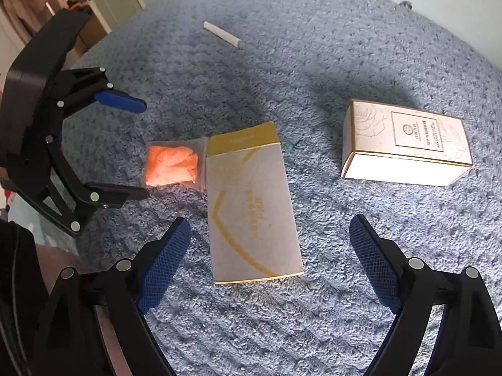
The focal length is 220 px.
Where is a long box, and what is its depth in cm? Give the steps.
Pixel: (251, 205)
Endpoints: (207, 208), (290, 198)
Apparent size = sqrt((290 - 207)**2 + (208 - 198)**2) = 84 px
Physical size ~ 5.6 cm
Depth = focal length * physical size / apparent size = 220 * 5.6 / 84 = 14.7 cm
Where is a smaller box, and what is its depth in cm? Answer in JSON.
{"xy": [406, 145], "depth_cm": 13.3}
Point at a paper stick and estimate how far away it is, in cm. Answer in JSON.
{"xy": [223, 35], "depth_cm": 29.0}
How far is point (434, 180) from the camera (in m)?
0.15
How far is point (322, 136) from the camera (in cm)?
19.7
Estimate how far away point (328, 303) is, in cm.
13.5
